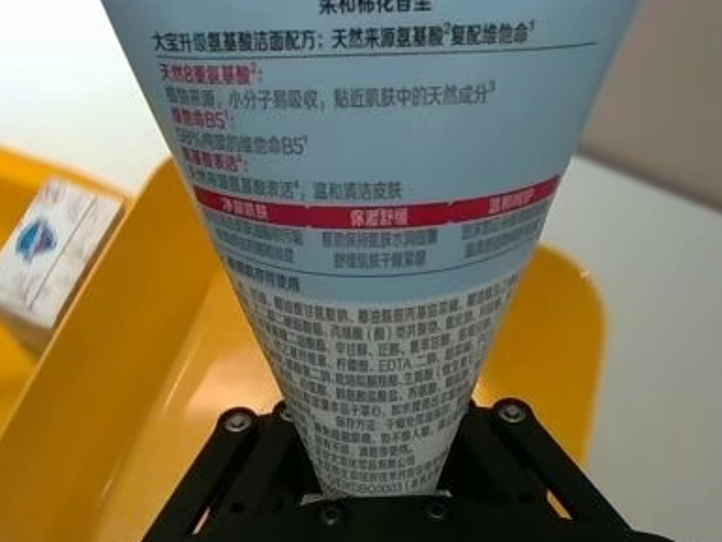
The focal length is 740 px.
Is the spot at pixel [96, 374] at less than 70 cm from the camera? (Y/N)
Y
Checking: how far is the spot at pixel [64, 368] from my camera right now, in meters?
The depth is 0.280 m.
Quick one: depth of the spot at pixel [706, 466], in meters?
Depth: 0.398 m.
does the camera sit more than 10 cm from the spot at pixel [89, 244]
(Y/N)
Y
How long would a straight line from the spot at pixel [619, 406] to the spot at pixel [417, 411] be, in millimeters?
Somewhere around 327 mm.
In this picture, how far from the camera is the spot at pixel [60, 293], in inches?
11.6 in from the camera.
